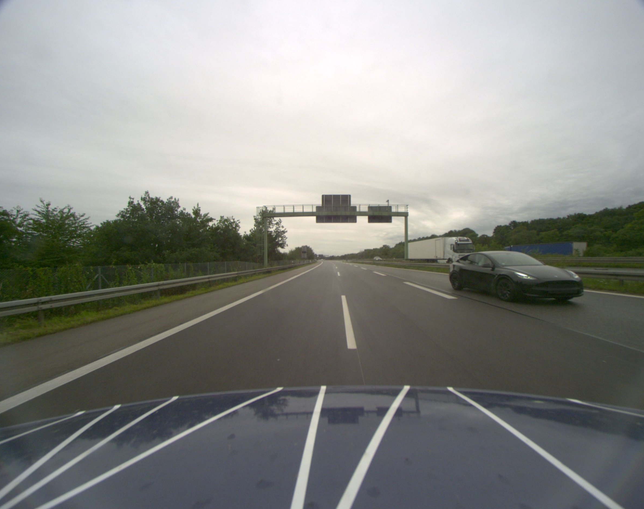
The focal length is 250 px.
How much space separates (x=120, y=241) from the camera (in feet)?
71.6

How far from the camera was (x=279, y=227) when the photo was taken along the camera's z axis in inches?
1855

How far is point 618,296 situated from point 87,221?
4161 cm

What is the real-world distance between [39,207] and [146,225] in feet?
49.2

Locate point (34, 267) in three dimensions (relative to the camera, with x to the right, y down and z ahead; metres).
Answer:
(-28.21, 1.29, 24.46)

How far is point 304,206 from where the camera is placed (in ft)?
109

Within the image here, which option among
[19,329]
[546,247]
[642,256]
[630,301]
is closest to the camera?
[19,329]

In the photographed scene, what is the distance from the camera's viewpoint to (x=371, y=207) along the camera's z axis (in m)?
32.8

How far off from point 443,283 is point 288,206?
2539cm

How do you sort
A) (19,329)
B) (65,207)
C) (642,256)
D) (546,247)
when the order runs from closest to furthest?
(19,329)
(642,256)
(65,207)
(546,247)

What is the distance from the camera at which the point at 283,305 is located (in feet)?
29.4

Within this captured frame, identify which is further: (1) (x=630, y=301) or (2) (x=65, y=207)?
(2) (x=65, y=207)

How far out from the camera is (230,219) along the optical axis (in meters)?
38.4

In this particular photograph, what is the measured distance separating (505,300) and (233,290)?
1283cm

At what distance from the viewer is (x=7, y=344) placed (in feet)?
17.3

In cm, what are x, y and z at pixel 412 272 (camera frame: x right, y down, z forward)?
(826, 167, 2234)

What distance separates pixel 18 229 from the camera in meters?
10.9

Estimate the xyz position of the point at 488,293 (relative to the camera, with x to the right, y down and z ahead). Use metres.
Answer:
(6.70, 1.58, 9.78)

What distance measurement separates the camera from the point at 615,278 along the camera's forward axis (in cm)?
887

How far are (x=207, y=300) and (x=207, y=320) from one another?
402 cm

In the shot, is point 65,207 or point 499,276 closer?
point 499,276

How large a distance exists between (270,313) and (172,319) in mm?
2883
